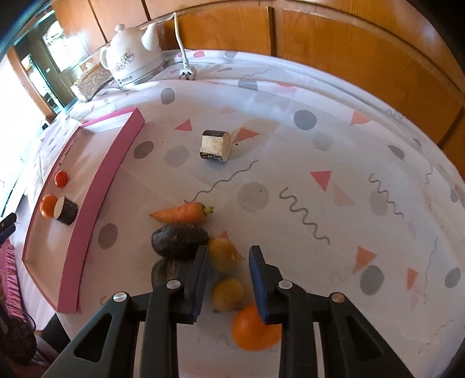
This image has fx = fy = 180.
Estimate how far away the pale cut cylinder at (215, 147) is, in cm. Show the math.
True size ≈ 3.1 cm
Opposite edges: (214, 160), (218, 130)
Apparent size = √((218 - 214)² + (160 - 130)²) = 30 px
Depth = focal length × true size / apparent size = 180 × 3.1 / 30 = 18.6 cm
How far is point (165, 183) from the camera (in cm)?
18.9
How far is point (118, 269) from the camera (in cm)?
15.0
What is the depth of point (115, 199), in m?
0.19
